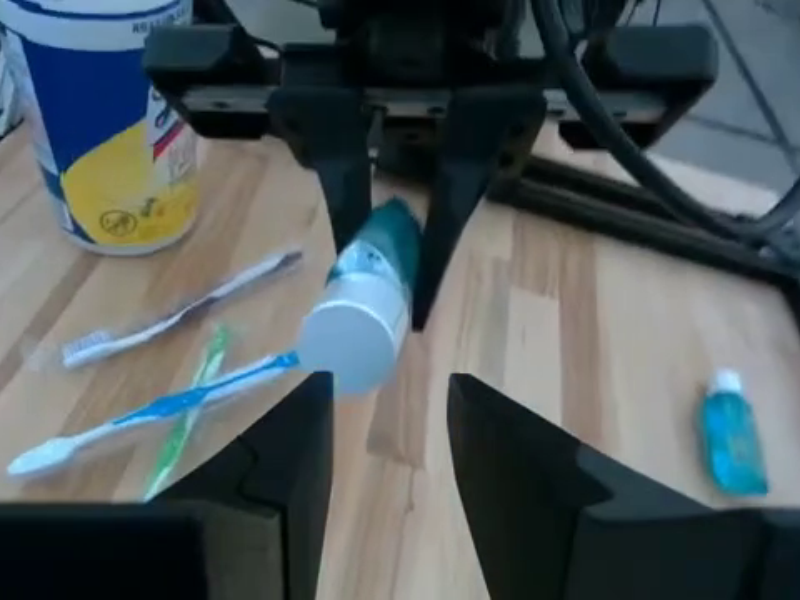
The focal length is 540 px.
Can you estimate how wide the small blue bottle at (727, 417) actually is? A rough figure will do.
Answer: Maybe 4 cm.
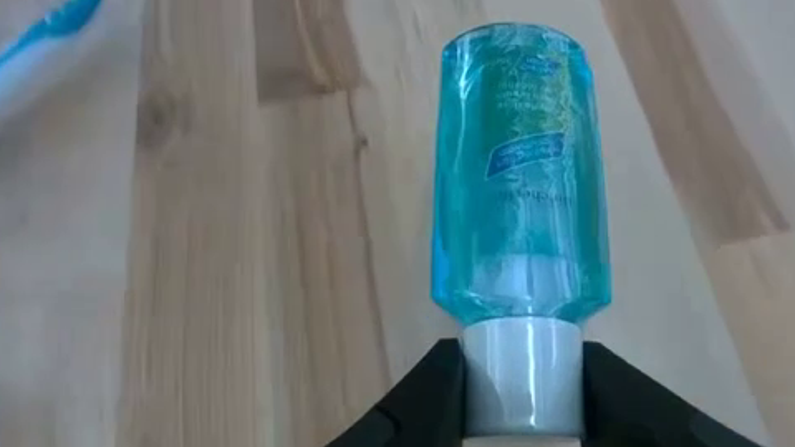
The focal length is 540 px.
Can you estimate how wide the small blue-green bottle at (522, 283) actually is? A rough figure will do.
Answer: Maybe 3 cm.
